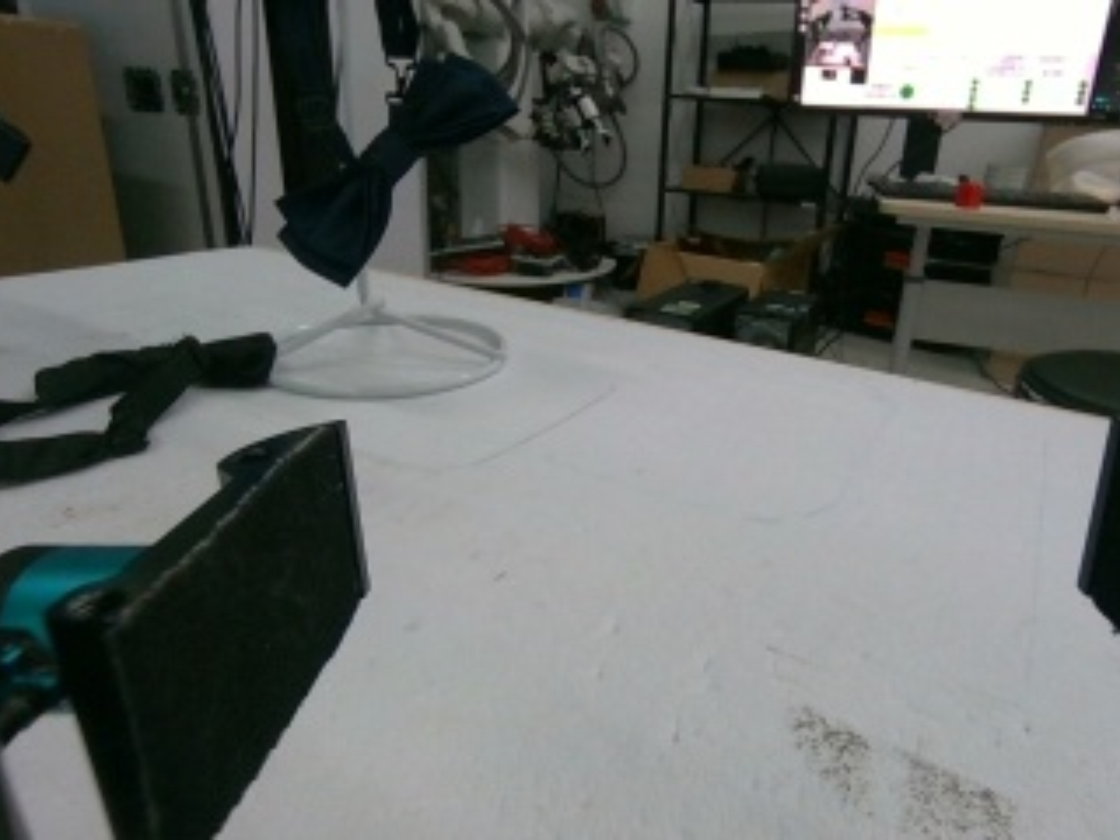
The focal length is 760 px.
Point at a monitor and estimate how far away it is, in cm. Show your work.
Pixel: (911, 57)
Opposite edges: (796, 59), (1097, 59)
Size in pixels = 1097 - 796 = 301 px
Actual size ≈ 58.3 cm
Depth = focal length * actual size / size in pixels = 760 * 58.3 / 301 = 147.2 cm
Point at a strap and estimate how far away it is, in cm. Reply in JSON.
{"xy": [148, 376], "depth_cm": 33.2}
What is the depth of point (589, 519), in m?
0.275
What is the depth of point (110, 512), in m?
0.261
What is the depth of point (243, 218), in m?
1.477
